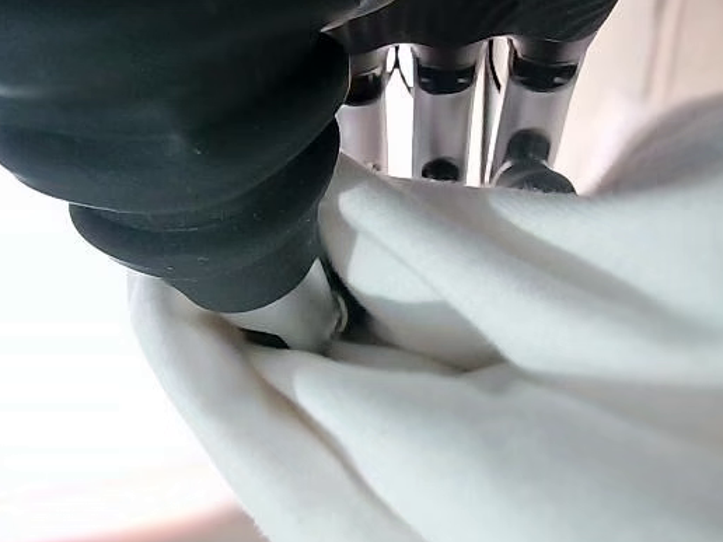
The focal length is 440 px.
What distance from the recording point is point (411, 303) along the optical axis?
7.6 cm

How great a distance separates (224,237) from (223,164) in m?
0.010

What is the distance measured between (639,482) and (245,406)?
66 millimetres

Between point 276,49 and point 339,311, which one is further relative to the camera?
point 339,311

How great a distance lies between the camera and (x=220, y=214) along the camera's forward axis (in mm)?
60

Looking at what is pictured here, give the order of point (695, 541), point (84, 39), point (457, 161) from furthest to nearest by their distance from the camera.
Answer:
point (457, 161)
point (695, 541)
point (84, 39)

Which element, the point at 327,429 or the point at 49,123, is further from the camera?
the point at 327,429

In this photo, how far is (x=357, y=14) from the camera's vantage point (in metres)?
0.070

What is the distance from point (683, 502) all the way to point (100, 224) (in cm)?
9.8

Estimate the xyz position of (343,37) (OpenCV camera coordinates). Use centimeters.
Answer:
(-0.3, -4.1, 8.1)

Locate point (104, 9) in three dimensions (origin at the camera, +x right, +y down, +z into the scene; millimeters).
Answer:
(-21, -22, 38)

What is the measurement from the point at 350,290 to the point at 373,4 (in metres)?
0.046

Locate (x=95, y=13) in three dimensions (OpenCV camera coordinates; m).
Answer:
(-0.022, -0.021, 0.038)

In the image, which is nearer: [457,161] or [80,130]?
[80,130]

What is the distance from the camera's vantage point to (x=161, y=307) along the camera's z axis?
3.15 inches

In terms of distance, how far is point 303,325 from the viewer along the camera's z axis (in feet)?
0.274

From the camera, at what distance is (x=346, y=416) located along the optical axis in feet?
0.240

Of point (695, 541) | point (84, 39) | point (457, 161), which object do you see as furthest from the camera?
point (457, 161)

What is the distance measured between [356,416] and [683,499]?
0.176ft

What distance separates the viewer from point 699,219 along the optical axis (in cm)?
6.9

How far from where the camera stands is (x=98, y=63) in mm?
42

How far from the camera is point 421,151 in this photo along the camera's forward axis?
0.147 meters
